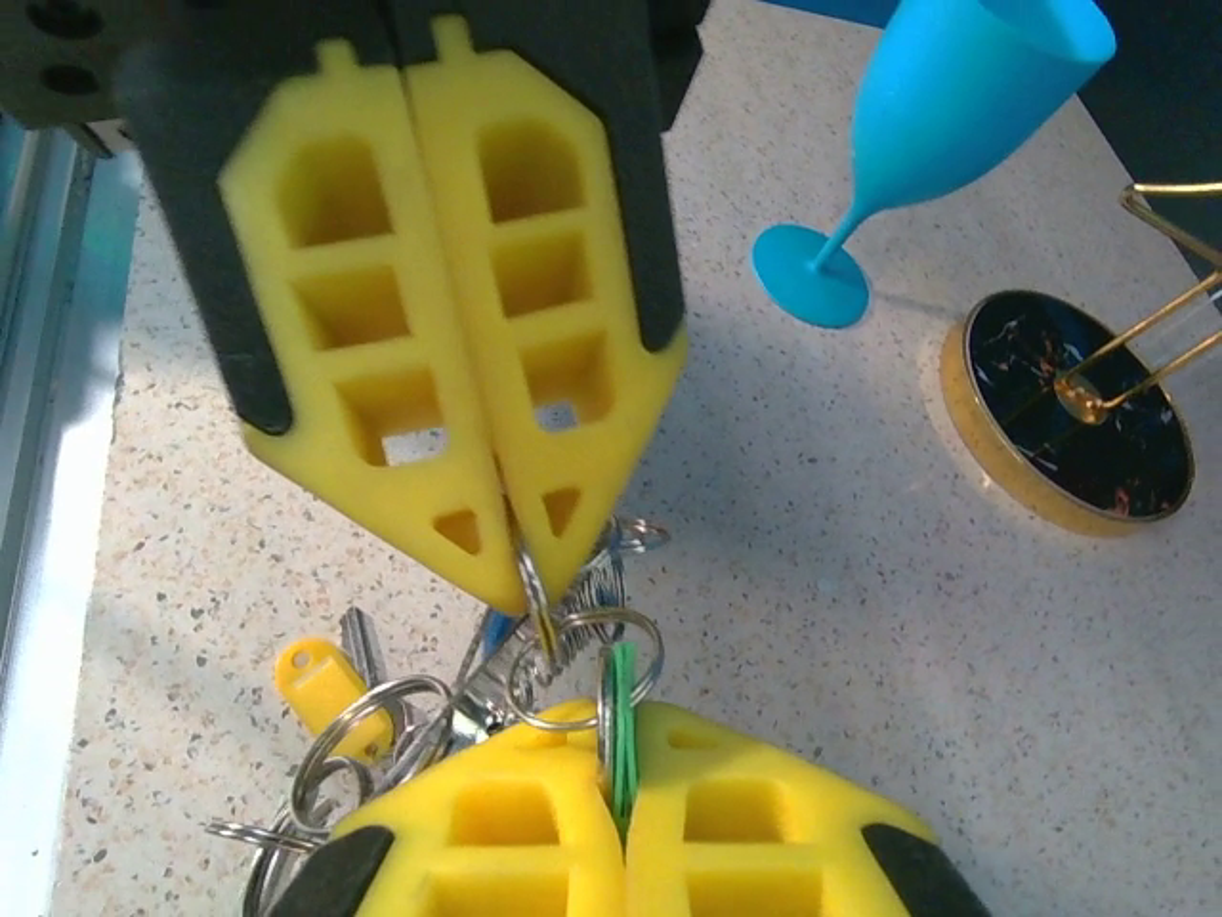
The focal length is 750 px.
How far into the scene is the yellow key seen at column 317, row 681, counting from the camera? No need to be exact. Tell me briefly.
It's roughly 247 millimetres from the lens.
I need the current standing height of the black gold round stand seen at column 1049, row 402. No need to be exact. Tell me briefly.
I'd say 28 millimetres.
